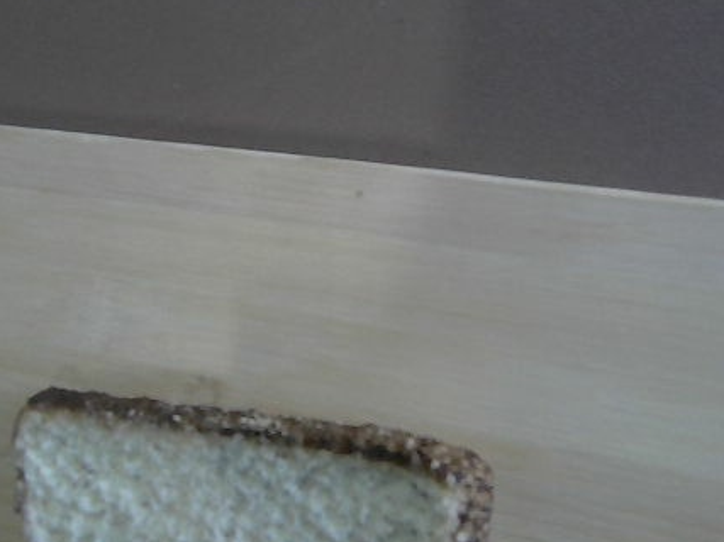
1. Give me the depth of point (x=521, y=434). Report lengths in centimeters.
16.9 centimeters
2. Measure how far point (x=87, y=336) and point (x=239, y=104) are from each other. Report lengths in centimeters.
7.0 centimeters
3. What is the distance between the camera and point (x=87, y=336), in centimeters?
19.7 centimeters
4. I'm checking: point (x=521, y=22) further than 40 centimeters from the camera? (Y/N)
N
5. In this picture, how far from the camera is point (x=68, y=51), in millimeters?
211 millimeters
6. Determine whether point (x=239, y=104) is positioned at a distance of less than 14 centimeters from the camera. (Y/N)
N
